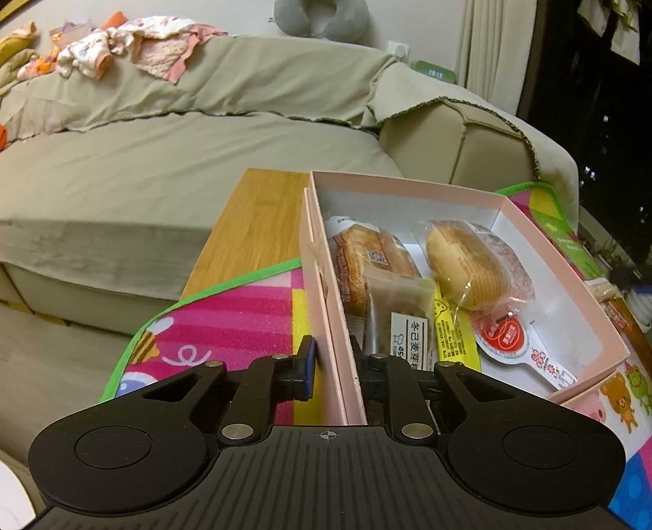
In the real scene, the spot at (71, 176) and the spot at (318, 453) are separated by 750 mm, point to point.
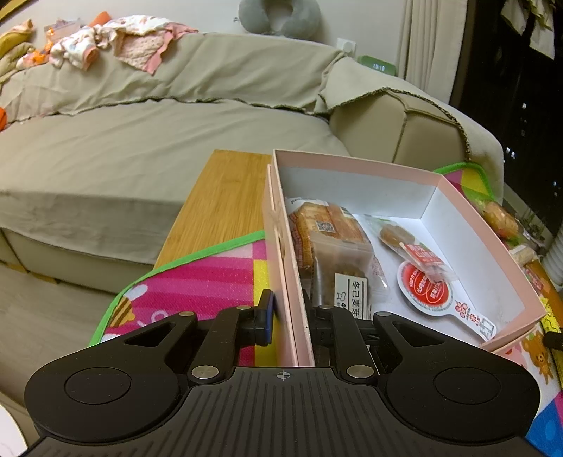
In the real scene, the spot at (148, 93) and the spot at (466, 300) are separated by 1101 mm, point to point.
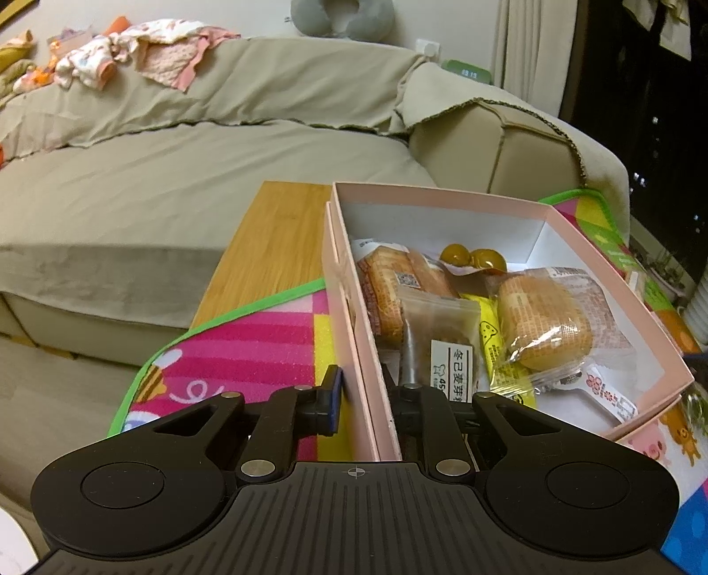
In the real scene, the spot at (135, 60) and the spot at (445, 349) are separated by 1126 mm, point to point.
